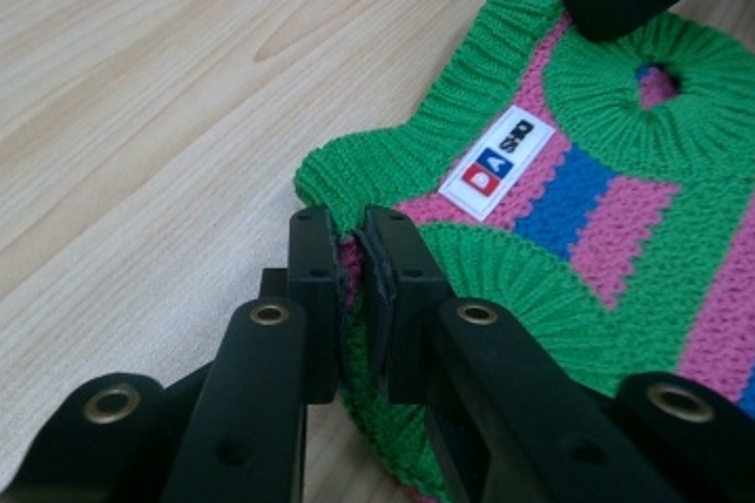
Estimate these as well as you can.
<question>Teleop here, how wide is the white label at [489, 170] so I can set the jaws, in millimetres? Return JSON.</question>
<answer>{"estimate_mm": 13}</answer>
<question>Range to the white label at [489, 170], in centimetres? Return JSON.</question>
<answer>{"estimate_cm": 11.2}</answer>
